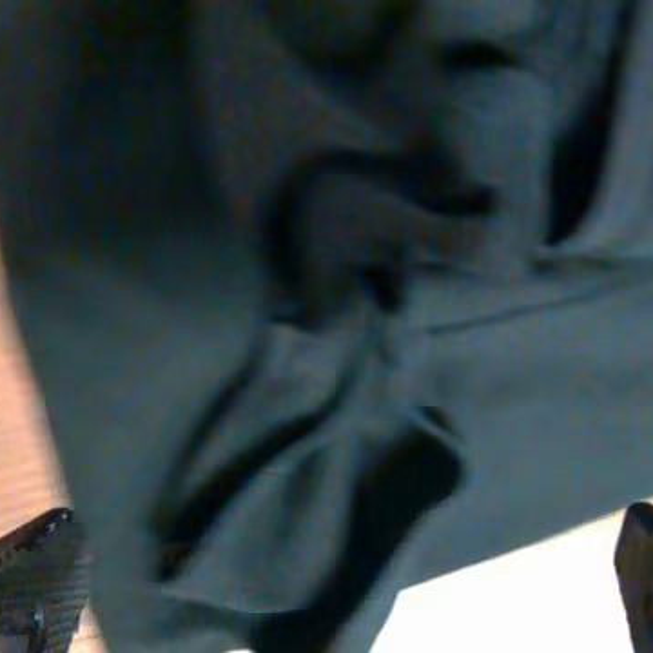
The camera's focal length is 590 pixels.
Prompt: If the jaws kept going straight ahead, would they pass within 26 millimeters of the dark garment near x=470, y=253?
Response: no

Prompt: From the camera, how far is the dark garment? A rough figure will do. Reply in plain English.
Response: The dark garment lies at roughly 180 millimeters from the camera.

